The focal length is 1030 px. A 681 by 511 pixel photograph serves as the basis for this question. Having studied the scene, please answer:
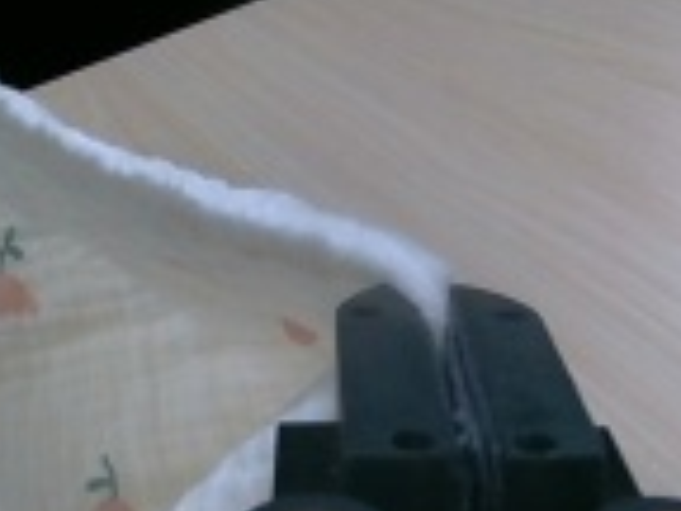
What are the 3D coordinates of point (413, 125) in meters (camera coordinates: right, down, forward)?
(0.037, -0.065, 0.526)

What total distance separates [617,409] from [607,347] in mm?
32

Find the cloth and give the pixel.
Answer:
(26, 380)

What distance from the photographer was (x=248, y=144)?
1.753 ft

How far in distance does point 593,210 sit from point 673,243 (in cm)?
4.0

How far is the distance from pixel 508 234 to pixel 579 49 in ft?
0.570

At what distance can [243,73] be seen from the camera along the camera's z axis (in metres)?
0.604

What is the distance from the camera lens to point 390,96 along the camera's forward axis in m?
0.554

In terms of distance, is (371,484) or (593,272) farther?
(593,272)

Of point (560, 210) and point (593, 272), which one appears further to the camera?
point (560, 210)

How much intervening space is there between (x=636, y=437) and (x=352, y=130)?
24.7 centimetres

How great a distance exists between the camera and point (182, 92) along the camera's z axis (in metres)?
0.598

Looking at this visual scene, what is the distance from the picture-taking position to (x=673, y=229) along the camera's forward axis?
42.4cm

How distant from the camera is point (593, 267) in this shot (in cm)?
41.1

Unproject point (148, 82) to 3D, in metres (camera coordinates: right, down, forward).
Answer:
(-0.114, -0.102, 0.617)

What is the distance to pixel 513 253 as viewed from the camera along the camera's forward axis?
16.79 inches

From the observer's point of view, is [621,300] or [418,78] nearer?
[621,300]

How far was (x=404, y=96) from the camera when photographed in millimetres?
552
